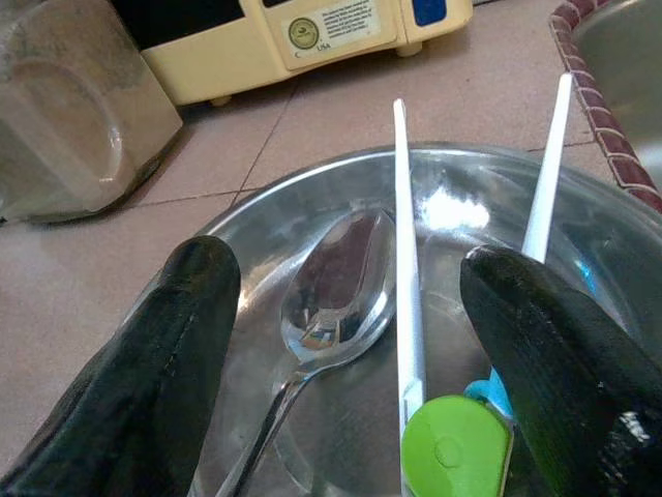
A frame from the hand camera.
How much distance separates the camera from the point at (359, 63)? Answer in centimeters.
30.2
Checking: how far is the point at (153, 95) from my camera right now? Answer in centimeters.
27.5
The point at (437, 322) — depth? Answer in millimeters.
137
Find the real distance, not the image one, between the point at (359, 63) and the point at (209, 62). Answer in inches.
4.2
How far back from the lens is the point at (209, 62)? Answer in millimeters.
277
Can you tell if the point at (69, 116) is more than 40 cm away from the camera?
no
